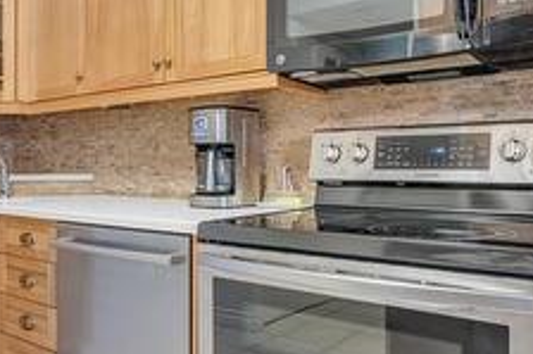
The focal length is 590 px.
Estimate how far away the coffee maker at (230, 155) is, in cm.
211.5
